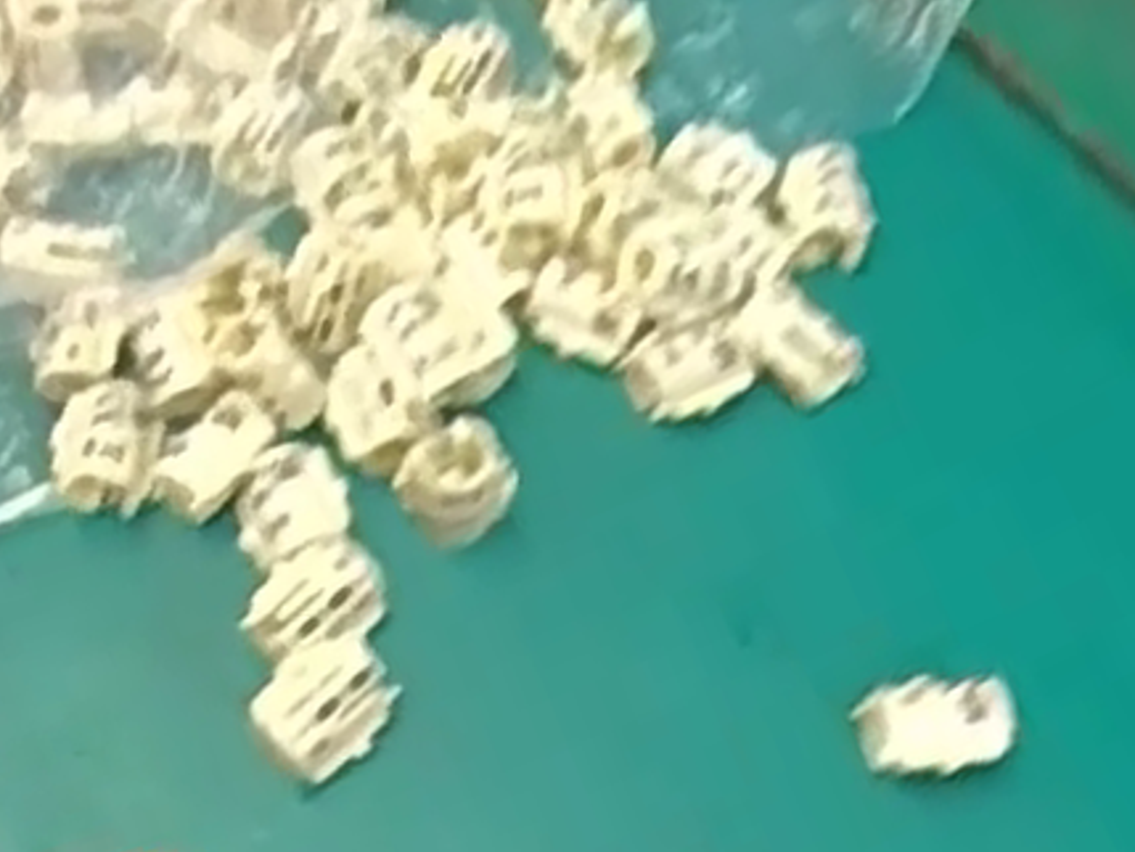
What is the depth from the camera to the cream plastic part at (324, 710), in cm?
33.5
